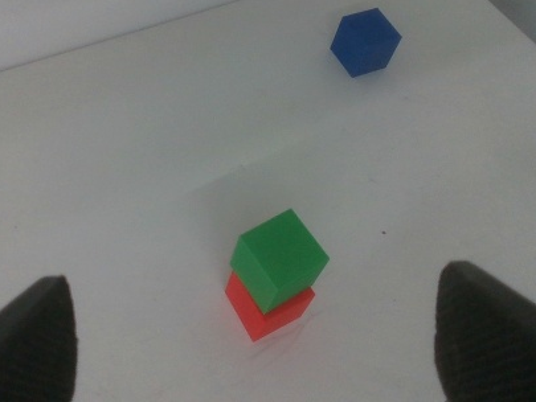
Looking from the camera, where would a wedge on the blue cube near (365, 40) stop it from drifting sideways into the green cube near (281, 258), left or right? Left
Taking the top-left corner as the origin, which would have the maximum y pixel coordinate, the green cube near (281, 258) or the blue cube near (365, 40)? The green cube
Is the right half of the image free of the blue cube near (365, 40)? No
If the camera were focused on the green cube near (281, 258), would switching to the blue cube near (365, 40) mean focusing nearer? No
